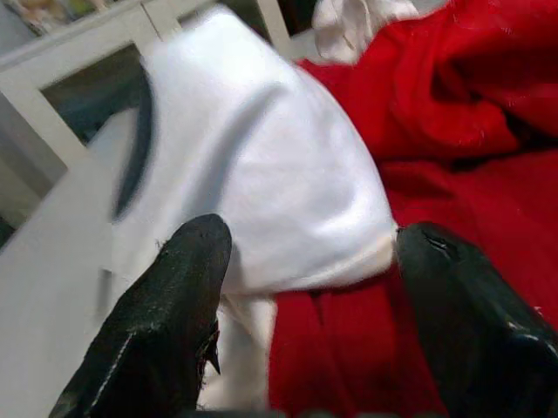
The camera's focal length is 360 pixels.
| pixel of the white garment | x=261, y=175 |
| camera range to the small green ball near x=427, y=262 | No small green ball in this image |
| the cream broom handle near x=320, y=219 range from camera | Not in view |
